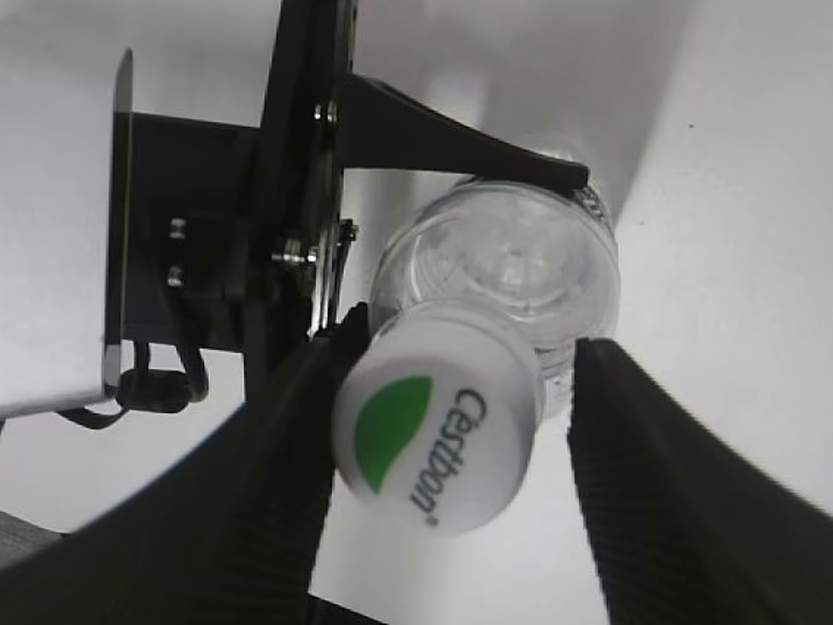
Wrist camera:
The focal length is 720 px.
Across, is the white cap at pixel <438, 408> bigger than 1 cm?
Yes
